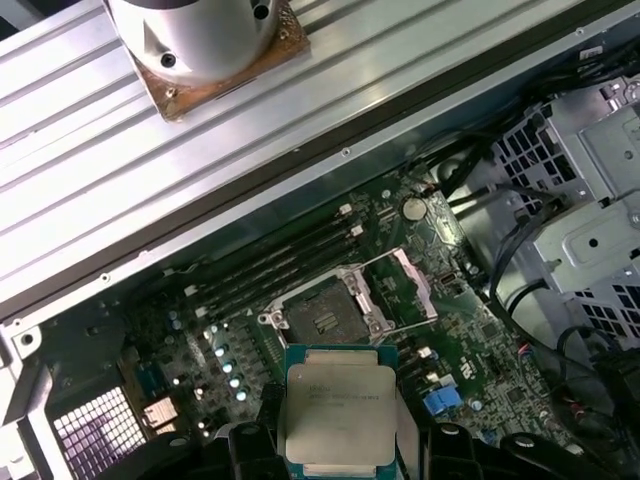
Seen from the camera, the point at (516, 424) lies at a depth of 33.4 centimeters.
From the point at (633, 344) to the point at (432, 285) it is 15.7 centimeters.
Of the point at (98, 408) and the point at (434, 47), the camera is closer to the point at (98, 408).
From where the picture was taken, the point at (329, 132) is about 20.1 centimeters away.
